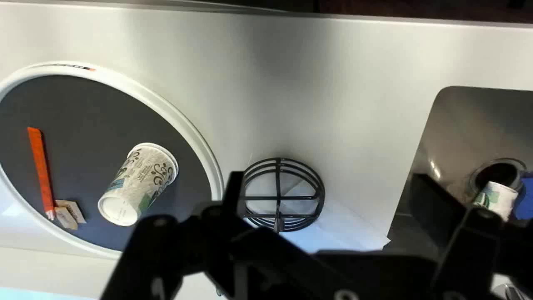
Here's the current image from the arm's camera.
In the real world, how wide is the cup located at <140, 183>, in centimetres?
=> about 7.4 centimetres
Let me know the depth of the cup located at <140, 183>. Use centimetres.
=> about 47.2 centimetres
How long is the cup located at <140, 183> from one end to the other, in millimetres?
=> about 144 millimetres
